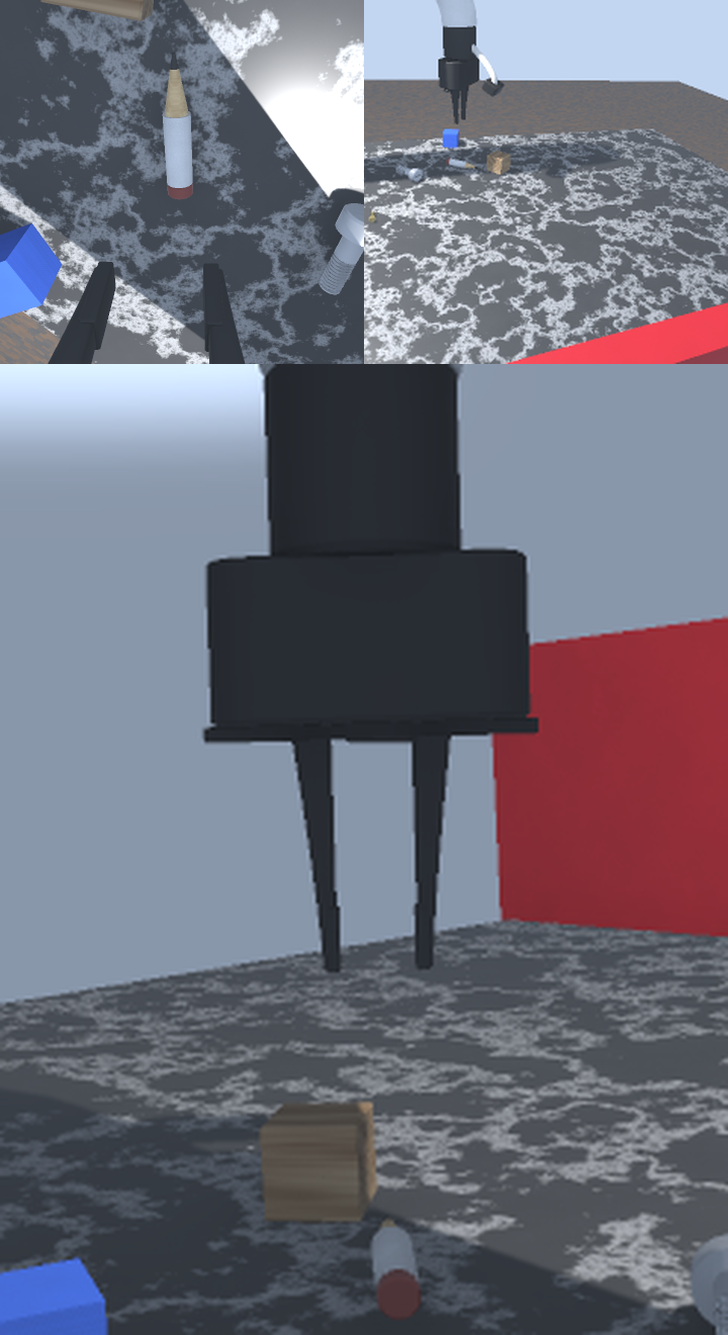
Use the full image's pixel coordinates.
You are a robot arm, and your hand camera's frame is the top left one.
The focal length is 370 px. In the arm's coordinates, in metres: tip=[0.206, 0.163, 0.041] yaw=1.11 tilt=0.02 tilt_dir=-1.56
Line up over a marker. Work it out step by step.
Marker: pixel (177, 138)
Going straight down, the gripper lands at: (177, 148)
Gap right in the image ~ 0.000 m
Gap up in the image ~ 0.006 m
Image right, in the arm's axes = (cos(yaw), sin(yaw)) = (cos(1.11), sin(1.11)) = (0.445, 0.896)
Image up, in the arm's axes = (-sin(yaw), cos(yaw)) = (-0.896, 0.445)
Move = gap right * image right + gap up * image up = 0.000 * (0.445, 0.896) + 0.006 * (-0.896, 0.445) = (-0.005, 0.003) m
Target = tip + move = (0.206, 0.163) + (-0.005, 0.003) = (0.201, 0.166) m
Length of the move = sqrt((-0.005)**2 + 0.003**2) = 0.006 m
Already lined up (within 0.02 m)? 0.006 < 0.02, so yes
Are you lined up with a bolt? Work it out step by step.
Bolt: pixel (357, 235)
Going straight down, the gripper lands at: (177, 148)
Gap right in the image ~ 0.113 m
Gap up in the image ~ -0.052 m
Image right, in the arm's axes = (cos(yaw), sin(yaw)) = (cos(1.11), sin(1.11)) = (0.445, 0.896)
Image up, in the arm's axes = (-sin(yaw), cos(yaw)) = (-0.896, 0.445)
Move = gap right * image right + gap up * image up = 0.113 * (0.445, 0.896) + (-0.052) * (-0.896, 0.445) = (0.097, 0.078) m
Target = tip + move = (0.206, 0.163) + (0.097, 0.078) = (0.303, 0.241) m
Length of the move = sqrt(0.097**2 + 0.078**2) = 0.124 m
Lined up (within 0.02 m)? 0.124 >= 0.02, so no
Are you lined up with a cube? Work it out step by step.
Cube: pixel (10, 272)
Going straight down, the gripper lands at: (177, 148)
Gap right in the image ~ -0.106 m
Gap up in the image ~ -0.079 m
Image right, in the arm's axes = (cos(yaw), sin(yaw)) = (cos(1.11), sin(1.11)) = (0.445, 0.896)
Image up, in the arm's axes = (-sin(yaw), cos(yaw)) = (-0.896, 0.445)
Move = gap right * image right + gap up * image up = -0.106 * (0.445, 0.896) + (-0.079) * (-0.896, 0.445) = (0.024, -0.130) m
Target = tip + move = (0.206, 0.163) + (0.024, -0.130) = (0.230, 0.033) m
Length of the move = sqrt(0.024**2 + (-0.130)**2) = 0.132 m
Lined up (within 0.02 m)? 0.132 >= 0.02, so no
